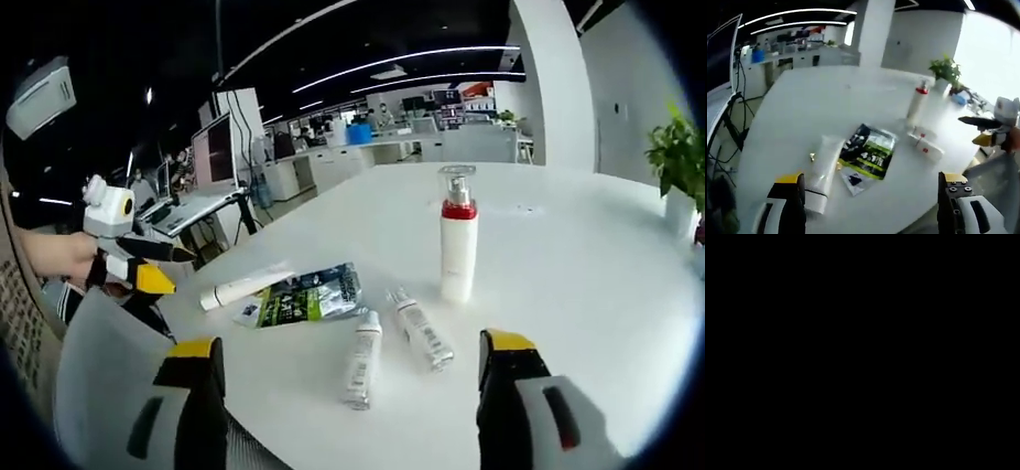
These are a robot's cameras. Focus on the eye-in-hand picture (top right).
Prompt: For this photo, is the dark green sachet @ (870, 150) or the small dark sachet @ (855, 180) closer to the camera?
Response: The small dark sachet.

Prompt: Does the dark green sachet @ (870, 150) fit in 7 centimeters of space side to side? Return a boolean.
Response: False

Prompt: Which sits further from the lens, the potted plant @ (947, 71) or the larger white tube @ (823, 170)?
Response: The potted plant.

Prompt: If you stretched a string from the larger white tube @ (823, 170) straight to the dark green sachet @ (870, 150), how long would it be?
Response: 12.3 centimeters.

